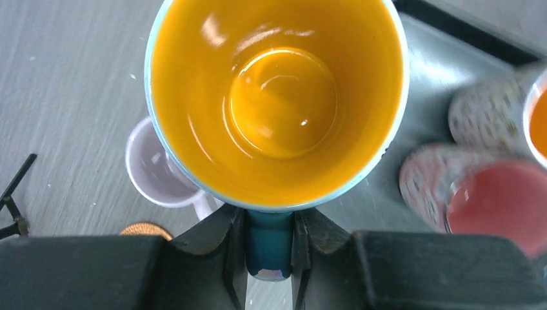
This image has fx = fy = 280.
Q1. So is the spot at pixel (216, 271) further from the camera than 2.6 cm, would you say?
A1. yes

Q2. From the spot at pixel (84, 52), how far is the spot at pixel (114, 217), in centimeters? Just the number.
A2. 22.3

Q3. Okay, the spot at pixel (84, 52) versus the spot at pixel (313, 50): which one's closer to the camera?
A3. spot at pixel (313, 50)

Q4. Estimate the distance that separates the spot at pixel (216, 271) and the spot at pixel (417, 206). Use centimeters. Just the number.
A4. 25.9

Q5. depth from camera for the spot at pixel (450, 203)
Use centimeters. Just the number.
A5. 22.0

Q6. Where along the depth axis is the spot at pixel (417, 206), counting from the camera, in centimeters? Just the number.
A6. 27.0

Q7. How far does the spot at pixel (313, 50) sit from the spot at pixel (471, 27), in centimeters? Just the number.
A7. 28.2

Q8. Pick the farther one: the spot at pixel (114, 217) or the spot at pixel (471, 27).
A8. spot at pixel (114, 217)

